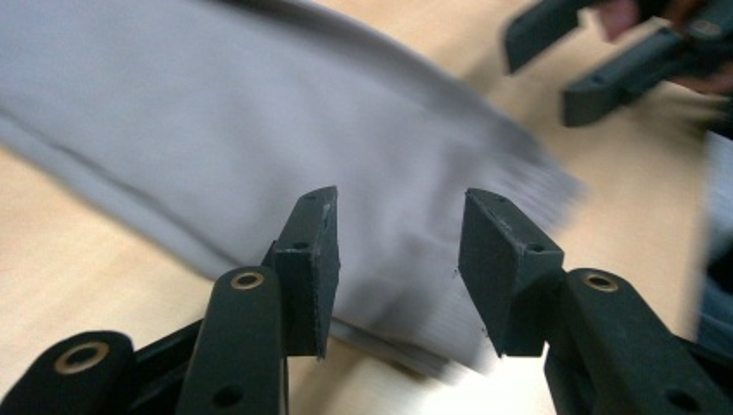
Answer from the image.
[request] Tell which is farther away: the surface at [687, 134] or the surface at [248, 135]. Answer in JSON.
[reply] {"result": "surface at [687, 134]"}
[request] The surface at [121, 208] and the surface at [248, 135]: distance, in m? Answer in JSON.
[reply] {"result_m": 0.064}
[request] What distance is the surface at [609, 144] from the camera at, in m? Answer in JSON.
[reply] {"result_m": 0.234}
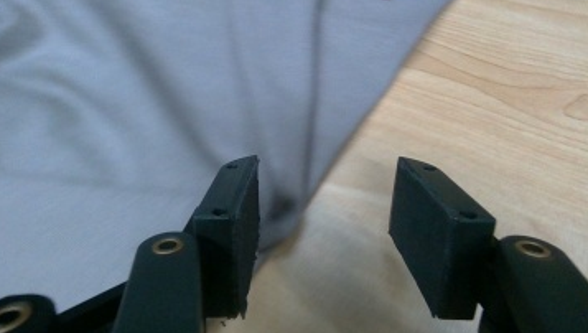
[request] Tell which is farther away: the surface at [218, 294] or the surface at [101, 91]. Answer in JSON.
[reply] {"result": "surface at [101, 91]"}
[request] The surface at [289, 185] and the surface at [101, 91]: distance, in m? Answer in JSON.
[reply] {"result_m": 0.089}
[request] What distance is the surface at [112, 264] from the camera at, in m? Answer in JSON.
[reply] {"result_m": 0.095}
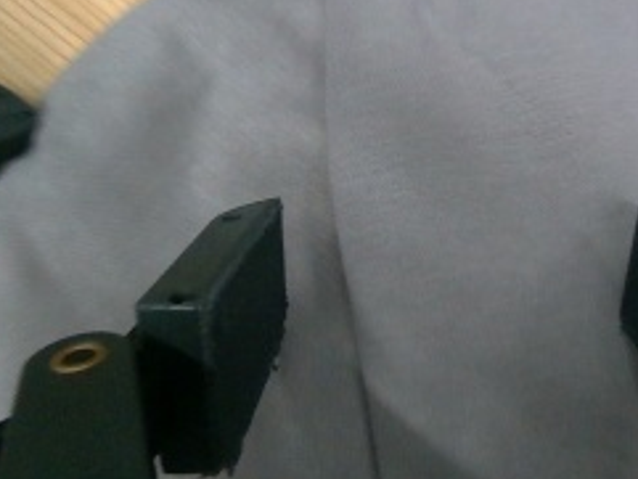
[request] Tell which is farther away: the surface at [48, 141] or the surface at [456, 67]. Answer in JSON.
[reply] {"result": "surface at [48, 141]"}
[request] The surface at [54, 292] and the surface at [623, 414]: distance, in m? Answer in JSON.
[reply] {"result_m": 0.094}
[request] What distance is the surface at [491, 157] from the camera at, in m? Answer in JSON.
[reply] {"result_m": 0.098}
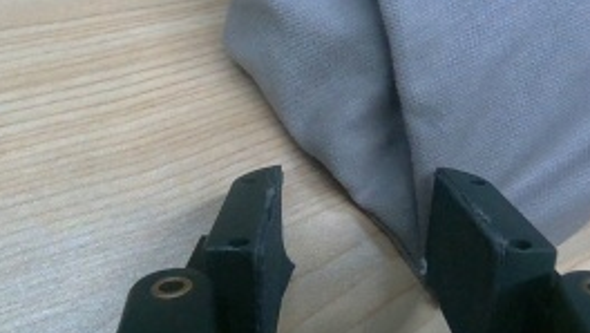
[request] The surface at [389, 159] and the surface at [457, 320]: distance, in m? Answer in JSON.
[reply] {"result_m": 0.035}
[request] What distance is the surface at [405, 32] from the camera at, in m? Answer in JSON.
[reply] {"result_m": 0.088}
